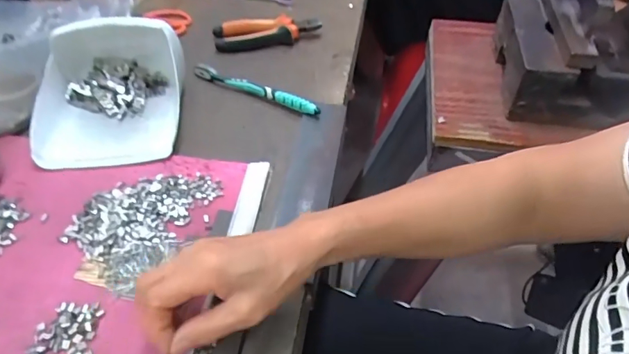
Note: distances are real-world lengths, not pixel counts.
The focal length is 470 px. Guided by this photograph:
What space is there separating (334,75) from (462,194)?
308 millimetres

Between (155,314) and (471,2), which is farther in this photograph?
(471,2)

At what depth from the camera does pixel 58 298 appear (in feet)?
1.275

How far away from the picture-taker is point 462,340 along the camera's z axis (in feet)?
1.692

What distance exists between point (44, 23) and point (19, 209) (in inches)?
13.88

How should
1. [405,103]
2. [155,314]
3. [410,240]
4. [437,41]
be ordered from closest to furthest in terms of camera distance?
[155,314], [410,240], [437,41], [405,103]

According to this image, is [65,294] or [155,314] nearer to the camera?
[155,314]

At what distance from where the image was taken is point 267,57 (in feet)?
2.155

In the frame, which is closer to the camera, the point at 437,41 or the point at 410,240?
the point at 410,240

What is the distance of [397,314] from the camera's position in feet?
1.800

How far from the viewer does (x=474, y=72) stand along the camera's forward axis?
702mm

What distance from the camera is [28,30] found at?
2.180 feet

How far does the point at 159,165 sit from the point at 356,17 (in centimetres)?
44.1

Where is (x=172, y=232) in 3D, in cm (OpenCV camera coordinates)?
(-13.0, 5.1, 43.1)

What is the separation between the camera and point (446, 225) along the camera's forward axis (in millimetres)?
380

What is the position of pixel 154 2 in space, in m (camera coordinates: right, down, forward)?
(-0.269, -0.294, 0.792)

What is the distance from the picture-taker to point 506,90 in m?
0.633

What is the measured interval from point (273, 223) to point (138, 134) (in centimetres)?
19.5

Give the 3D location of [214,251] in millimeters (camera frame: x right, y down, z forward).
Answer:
(-68, 51, 321)

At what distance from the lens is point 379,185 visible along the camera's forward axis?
3.456ft

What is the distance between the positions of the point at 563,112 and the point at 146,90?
518 mm

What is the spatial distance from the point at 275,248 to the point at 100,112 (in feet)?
1.120

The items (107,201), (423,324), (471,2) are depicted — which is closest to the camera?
(107,201)
